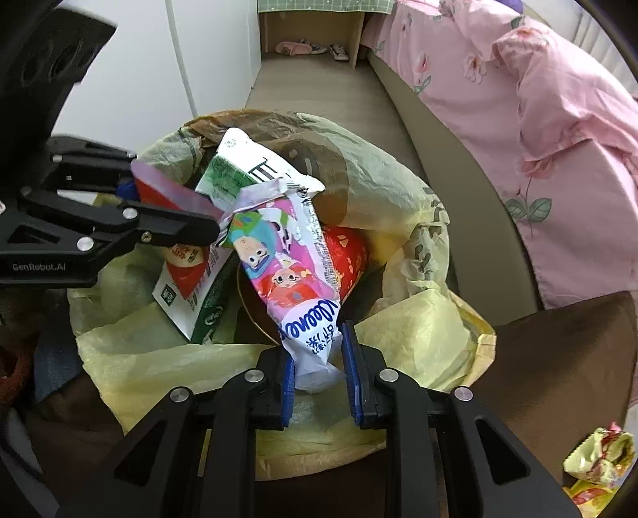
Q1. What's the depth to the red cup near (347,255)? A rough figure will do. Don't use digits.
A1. One hundred forty-five millimetres

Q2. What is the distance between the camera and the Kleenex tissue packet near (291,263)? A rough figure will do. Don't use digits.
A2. One hundred eight millimetres

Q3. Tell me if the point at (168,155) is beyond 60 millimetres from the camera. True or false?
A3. True

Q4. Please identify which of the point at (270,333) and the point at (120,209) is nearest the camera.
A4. The point at (120,209)

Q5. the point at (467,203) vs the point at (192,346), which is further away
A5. The point at (467,203)

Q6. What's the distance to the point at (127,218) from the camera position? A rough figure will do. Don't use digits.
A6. Seventy-seven millimetres

